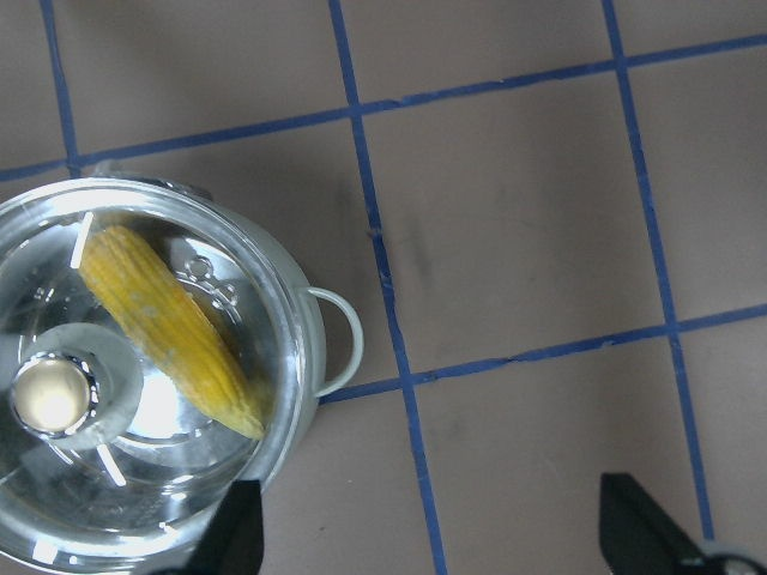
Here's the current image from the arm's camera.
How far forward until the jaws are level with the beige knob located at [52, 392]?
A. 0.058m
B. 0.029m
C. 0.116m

C.

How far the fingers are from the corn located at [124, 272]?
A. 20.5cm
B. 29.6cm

B.

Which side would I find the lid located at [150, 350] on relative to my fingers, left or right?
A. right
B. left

B.

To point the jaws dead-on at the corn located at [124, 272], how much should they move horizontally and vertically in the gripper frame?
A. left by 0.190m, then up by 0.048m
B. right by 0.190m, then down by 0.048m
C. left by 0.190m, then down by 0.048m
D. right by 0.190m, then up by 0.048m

A.

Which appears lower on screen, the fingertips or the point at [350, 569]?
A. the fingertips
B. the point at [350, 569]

B.

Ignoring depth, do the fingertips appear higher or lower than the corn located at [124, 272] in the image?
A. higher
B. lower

B.

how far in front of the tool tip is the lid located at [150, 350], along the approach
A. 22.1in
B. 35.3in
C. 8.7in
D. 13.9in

C.

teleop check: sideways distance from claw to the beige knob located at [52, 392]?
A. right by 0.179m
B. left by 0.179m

B.

